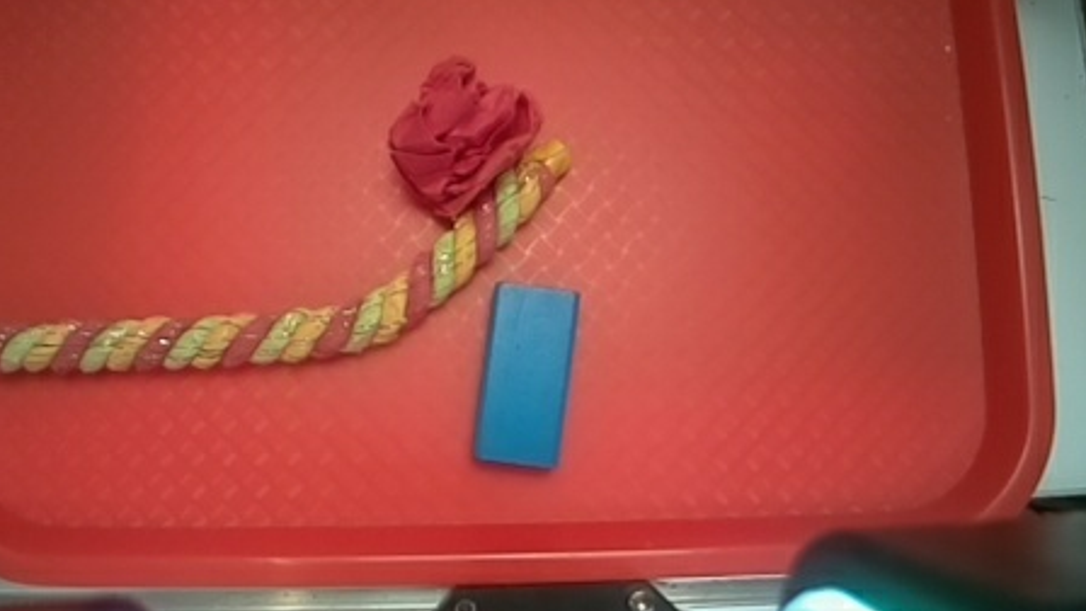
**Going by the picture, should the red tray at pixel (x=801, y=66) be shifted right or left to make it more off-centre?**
right

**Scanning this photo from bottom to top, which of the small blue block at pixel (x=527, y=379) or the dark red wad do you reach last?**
the dark red wad

